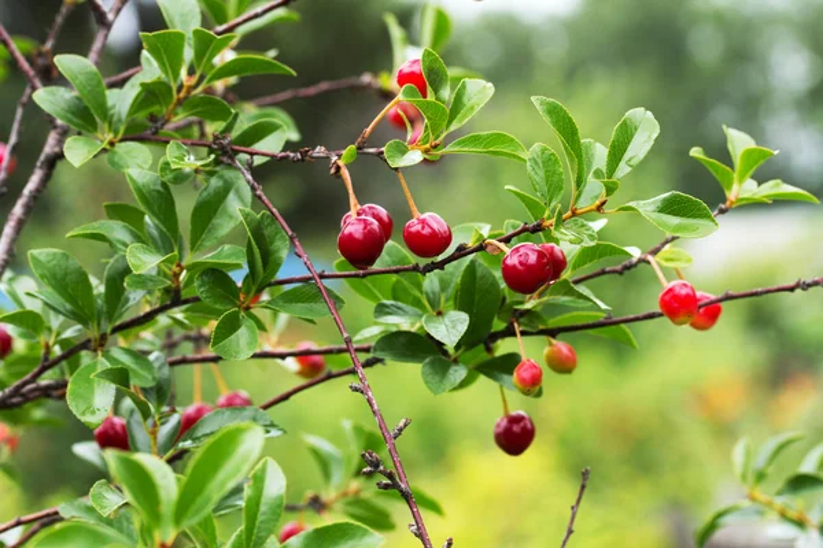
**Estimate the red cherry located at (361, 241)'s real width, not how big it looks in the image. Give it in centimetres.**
approximately 1.7 centimeters

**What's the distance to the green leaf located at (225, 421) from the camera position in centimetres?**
approximately 47.2 centimeters

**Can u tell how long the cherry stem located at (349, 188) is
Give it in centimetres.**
approximately 2.0 centimeters

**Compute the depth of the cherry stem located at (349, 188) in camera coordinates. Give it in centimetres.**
approximately 42.0 centimeters

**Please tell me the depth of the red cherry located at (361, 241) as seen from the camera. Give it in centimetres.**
approximately 43.4 centimeters

